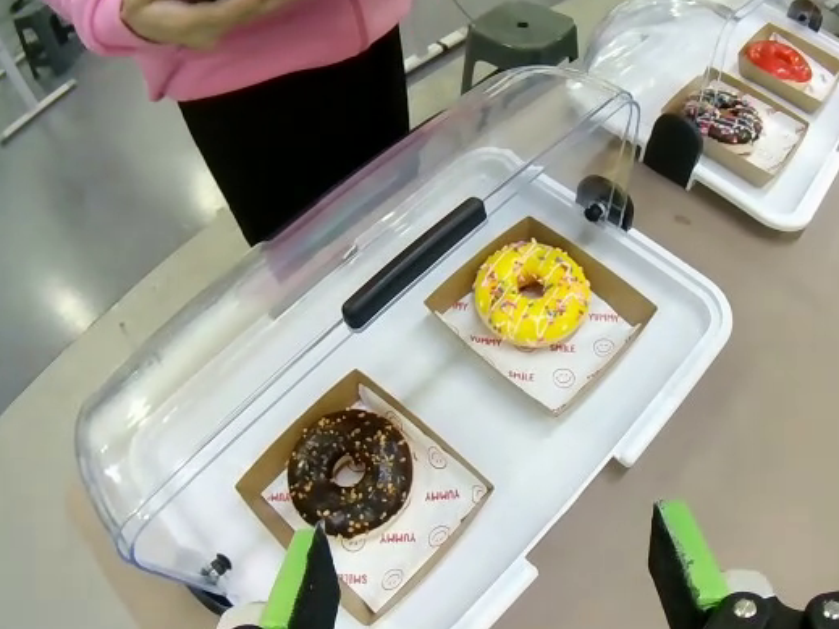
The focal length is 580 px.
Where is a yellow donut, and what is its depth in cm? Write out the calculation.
Pixel: (527, 317)
Edge pixels: (492, 256), (570, 333)
Size in pixels = √((570 − 492)² + (333 − 256)²) = 110 px
Physical size ≈ 9.0 cm
Depth = focal length × physical size ÷ size in pixels = 580 × 9.0 ÷ 110 = 47.5 cm
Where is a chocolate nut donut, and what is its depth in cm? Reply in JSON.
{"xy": [354, 437], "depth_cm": 40.8}
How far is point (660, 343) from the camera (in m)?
0.47
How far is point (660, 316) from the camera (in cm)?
48.3
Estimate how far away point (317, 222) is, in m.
0.33
